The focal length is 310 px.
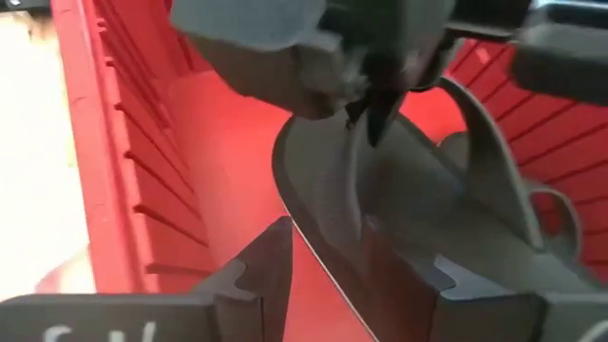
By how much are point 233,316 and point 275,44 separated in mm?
60

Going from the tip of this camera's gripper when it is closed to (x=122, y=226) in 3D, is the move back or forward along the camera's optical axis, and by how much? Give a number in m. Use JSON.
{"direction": "forward", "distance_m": 0.042}

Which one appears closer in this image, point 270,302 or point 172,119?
point 270,302

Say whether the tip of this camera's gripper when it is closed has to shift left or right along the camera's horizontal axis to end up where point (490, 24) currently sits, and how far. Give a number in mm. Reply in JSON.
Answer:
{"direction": "right", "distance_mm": 46}

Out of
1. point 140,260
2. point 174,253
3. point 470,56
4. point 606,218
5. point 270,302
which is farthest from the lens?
point 470,56

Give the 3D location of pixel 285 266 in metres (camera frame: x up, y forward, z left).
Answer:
(-0.025, 0.084, 0.004)

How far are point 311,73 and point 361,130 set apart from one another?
0.348 ft

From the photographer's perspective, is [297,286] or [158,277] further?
[297,286]

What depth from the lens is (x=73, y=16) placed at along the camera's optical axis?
0.593 feet

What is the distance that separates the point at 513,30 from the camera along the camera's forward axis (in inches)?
3.48

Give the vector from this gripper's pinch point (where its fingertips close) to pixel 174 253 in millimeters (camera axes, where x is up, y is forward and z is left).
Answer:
(-33, 87, 91)

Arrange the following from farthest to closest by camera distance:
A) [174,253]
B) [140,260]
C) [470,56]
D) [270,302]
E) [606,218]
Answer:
1. [470,56]
2. [606,218]
3. [174,253]
4. [140,260]
5. [270,302]

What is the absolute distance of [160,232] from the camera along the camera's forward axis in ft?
0.607

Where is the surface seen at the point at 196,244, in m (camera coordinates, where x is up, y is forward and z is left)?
(-0.063, 0.270, 0.092)

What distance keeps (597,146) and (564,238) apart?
0.100 metres

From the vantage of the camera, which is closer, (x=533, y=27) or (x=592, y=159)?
(x=533, y=27)

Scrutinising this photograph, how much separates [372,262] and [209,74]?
37.4 cm

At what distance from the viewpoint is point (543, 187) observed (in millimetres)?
322

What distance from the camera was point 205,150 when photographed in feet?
1.208

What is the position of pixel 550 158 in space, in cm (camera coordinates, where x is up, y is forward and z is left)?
(1.7, 34.4, -28.0)

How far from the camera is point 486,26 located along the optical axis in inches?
3.64

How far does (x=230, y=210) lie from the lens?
34.9 cm

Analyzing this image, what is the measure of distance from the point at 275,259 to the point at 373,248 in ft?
0.113

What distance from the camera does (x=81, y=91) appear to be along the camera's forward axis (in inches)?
6.55

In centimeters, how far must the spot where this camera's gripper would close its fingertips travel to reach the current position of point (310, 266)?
24.7

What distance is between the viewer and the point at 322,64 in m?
0.077

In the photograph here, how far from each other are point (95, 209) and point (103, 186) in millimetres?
12
